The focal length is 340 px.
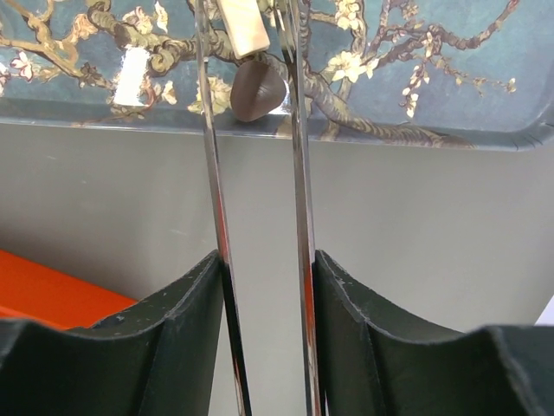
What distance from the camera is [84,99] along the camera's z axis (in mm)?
193

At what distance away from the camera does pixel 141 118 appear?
19.8 centimetres

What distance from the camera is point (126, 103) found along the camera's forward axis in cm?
19.9

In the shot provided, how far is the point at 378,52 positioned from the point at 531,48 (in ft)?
0.389

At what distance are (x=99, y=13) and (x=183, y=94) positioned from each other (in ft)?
0.189

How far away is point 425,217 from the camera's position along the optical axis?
0.915 ft

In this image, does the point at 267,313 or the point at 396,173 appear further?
the point at 267,313

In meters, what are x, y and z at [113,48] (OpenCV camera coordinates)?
(-0.090, -0.090, 0.186)

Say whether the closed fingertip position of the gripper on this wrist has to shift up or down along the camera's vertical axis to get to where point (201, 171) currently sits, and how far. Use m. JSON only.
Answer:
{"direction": "up", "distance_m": 0.046}

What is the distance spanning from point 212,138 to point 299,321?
172 mm

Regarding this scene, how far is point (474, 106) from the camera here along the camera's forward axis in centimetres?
24.7

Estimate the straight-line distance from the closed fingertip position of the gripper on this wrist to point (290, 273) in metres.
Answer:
0.126

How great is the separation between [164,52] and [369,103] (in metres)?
0.133

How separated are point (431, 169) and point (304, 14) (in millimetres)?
148

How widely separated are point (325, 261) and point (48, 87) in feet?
0.592

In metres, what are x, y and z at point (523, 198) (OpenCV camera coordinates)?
(0.216, -0.011, 0.293)

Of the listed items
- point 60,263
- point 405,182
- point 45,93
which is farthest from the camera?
point 405,182

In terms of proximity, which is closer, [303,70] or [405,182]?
[303,70]

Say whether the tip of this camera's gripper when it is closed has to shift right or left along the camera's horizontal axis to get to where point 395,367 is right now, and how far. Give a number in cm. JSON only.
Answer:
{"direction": "right", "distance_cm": 2.1}

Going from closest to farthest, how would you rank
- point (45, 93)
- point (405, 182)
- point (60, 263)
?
point (45, 93) < point (60, 263) < point (405, 182)

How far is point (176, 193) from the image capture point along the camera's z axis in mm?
227

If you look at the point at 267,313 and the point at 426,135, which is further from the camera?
the point at 267,313

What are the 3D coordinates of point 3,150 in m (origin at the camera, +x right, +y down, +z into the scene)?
(-0.160, -0.035, 0.196)

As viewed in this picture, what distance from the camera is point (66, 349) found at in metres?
0.037

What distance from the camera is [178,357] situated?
0.232 ft

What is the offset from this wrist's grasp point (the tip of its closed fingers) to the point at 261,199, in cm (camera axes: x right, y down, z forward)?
(-0.7, -2.8, 9.3)

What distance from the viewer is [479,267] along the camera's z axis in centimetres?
31.3
